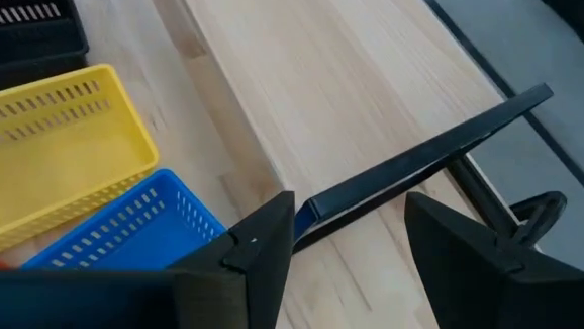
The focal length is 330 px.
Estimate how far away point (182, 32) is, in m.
0.398
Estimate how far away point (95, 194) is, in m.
0.256
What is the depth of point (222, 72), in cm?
21.5
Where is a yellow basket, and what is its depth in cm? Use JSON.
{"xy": [78, 152], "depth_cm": 30.8}
